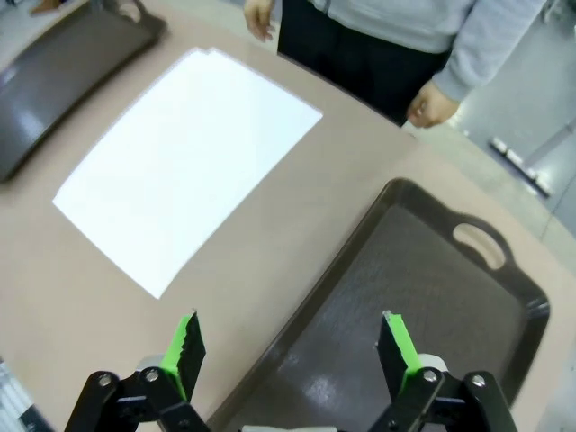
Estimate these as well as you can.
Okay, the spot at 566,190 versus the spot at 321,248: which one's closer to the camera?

the spot at 321,248

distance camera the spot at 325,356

approximately 31.4 cm

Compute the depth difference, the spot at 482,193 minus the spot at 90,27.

approximately -6.6 cm

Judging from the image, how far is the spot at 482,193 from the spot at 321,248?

approximately 24.8 cm

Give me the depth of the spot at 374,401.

approximately 29.9 cm

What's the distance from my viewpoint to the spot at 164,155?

approximately 38.4 cm

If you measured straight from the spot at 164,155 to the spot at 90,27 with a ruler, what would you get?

approximately 38.8 cm

